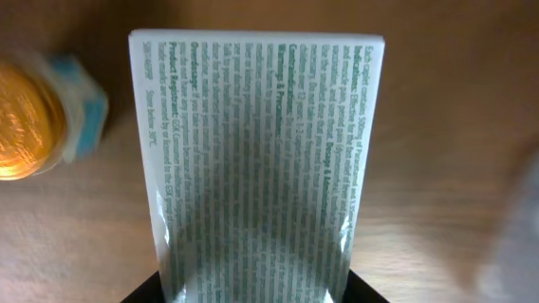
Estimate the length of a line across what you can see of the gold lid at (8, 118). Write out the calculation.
Physical size ≈ 4.4 cm
Endpoints: (8, 63), (8, 179)
Size in the image = 179 - 63 = 116 px
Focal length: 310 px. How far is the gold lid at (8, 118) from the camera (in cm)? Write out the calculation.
Distance from the camera = focal length * physical size / size in the image = 310 * 4.4 / 116 = 11.8 cm
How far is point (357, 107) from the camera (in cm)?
6.4
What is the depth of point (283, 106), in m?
0.06
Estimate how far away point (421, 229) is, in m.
0.19
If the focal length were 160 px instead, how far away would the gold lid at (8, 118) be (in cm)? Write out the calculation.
Distance from the camera = focal length * physical size / size in the image = 160 * 4.4 / 116 = 6.1 cm
